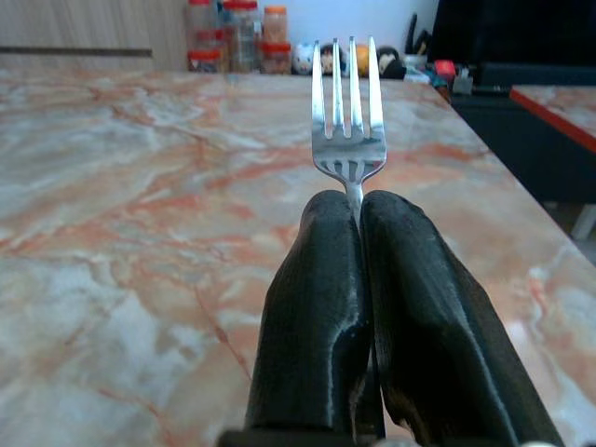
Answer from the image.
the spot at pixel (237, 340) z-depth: 0.21m
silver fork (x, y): (349, 151)
